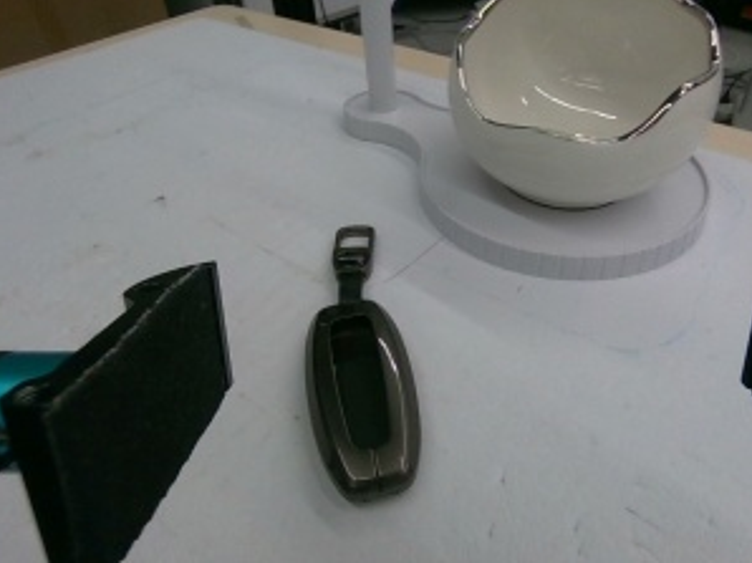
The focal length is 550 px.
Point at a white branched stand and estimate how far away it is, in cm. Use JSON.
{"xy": [614, 241], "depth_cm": 27.2}
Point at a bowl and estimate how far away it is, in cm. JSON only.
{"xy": [589, 71], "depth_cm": 32.3}
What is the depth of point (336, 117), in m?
0.417
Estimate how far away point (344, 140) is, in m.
0.391
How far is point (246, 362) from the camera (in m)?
0.238
